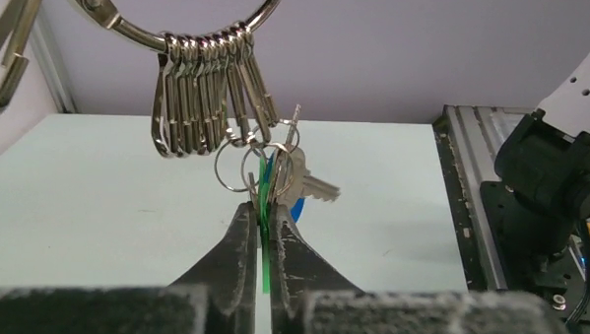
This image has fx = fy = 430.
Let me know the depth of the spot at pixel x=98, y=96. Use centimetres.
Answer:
82.8 centimeters
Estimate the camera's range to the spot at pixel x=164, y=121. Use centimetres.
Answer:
12.3 centimeters
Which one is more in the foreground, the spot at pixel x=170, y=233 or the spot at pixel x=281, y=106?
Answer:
the spot at pixel x=170, y=233
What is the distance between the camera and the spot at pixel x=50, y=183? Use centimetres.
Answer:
60.9 centimeters
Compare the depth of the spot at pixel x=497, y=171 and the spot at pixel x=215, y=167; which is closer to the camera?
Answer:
the spot at pixel x=497, y=171
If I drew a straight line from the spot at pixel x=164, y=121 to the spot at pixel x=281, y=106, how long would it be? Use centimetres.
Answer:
66.5 centimeters
